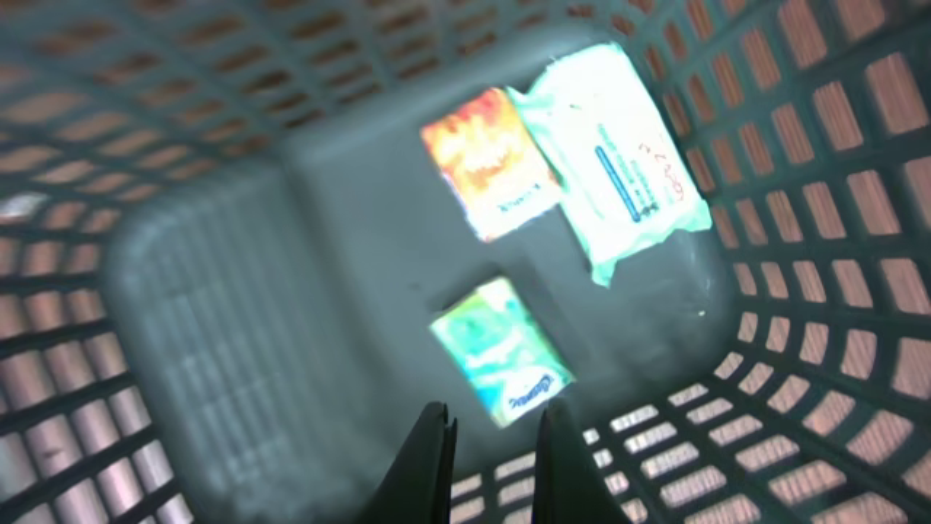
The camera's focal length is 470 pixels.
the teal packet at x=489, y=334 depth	27.0 cm
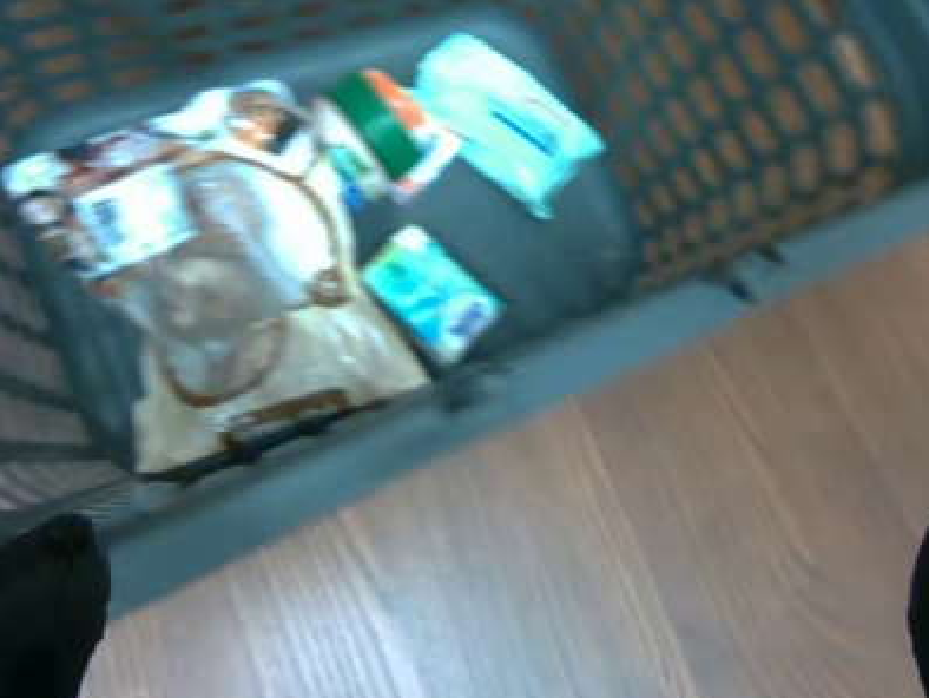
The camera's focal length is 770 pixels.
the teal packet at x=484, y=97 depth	50.5 cm
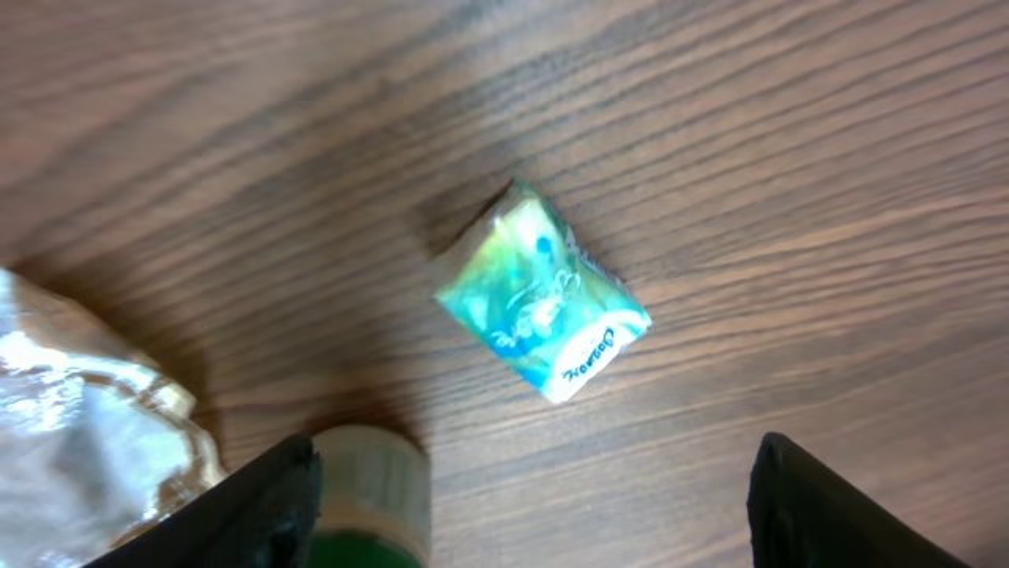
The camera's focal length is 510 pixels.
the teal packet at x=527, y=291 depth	17.8 cm
